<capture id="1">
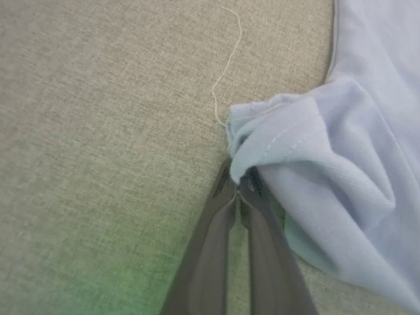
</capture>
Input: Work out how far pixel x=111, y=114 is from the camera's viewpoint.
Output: 10.0 centimetres
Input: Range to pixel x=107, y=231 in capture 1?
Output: 9.0 centimetres
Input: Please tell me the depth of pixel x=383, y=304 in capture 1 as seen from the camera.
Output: 9.8 centimetres
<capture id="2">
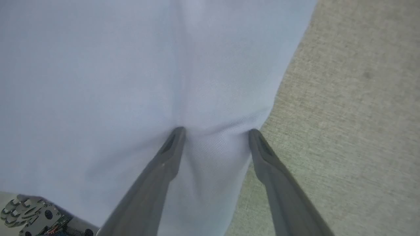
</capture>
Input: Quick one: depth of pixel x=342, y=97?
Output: 9.4 centimetres
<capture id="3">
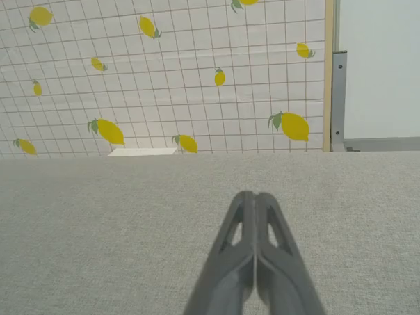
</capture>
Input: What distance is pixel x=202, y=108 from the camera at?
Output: 104.6 centimetres
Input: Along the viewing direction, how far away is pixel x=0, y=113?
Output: 124.3 centimetres
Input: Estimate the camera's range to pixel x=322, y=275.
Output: 27.3 centimetres
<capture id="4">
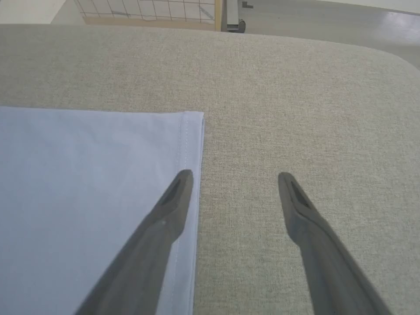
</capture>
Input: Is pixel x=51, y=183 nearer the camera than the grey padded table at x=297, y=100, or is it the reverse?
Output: Pixel x=51, y=183
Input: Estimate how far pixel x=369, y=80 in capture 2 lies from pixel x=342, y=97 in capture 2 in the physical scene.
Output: 1.9 centimetres
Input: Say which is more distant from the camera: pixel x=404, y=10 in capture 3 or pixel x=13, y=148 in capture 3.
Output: Pixel x=13, y=148 in capture 3
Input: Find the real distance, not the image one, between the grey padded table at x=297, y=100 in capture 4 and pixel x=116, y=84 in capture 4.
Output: 18.9 centimetres
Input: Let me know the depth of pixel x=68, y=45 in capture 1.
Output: 10.6 centimetres
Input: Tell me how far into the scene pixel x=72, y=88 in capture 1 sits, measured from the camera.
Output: 10.1 centimetres
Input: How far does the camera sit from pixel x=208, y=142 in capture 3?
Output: 109.3 centimetres
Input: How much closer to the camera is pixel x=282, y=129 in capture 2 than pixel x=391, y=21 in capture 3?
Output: 86.1 centimetres
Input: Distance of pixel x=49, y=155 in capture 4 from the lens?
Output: 18.8 centimetres
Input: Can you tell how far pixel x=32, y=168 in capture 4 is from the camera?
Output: 18.3 centimetres
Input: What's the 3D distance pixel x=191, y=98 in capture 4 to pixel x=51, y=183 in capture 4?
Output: 13.8 centimetres
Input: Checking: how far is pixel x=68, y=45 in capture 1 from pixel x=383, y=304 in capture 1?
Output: 20.4 centimetres
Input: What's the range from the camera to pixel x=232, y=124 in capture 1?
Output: 10.4 centimetres
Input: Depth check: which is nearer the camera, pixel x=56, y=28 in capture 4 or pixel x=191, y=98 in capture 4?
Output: Pixel x=191, y=98 in capture 4
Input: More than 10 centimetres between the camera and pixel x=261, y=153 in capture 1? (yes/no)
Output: No
